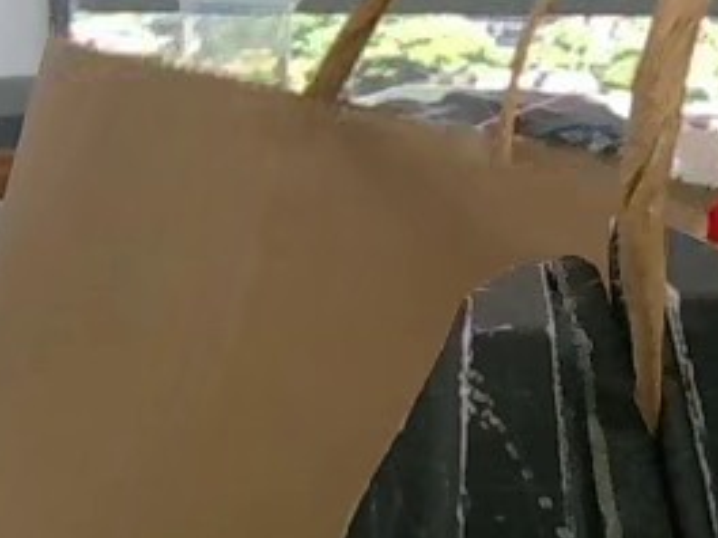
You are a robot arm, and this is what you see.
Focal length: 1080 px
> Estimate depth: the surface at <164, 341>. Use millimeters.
about 193 millimeters
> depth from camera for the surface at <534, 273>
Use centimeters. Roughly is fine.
about 8 centimeters
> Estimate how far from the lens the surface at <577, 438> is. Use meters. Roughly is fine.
about 0.06 meters
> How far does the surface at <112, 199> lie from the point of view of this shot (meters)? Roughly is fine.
about 0.21 meters
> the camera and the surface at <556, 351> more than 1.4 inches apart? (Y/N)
Y
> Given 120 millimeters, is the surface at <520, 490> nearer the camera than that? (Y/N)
Y
